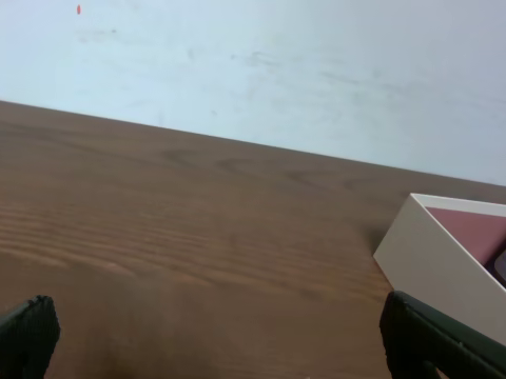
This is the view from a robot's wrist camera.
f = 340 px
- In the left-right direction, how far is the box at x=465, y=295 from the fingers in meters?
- 0.206 meters to the right
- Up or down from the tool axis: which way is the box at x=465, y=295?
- down
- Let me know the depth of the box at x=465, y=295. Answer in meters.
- 0.276 meters
